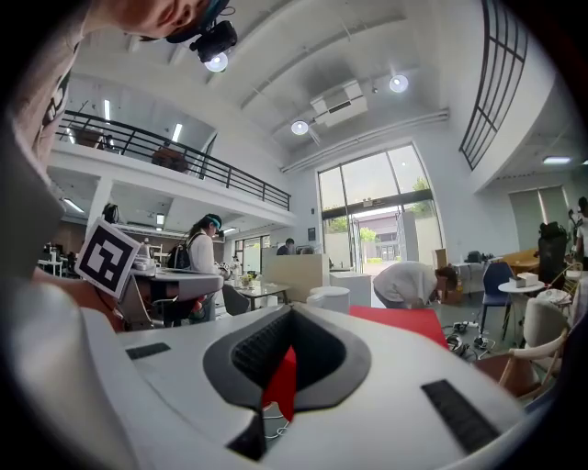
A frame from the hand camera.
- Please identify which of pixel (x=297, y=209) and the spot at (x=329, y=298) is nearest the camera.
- The spot at (x=329, y=298)
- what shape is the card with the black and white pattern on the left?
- it's a flat square, seen tilted at an angle.
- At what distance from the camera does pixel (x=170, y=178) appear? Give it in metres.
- About 1.96 m
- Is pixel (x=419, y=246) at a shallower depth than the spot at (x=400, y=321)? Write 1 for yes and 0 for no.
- 0
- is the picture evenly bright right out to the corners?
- no, the corners are dark
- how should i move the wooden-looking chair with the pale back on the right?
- hold it firmly by its frame and lift it clear of the floor rather than dragging it.
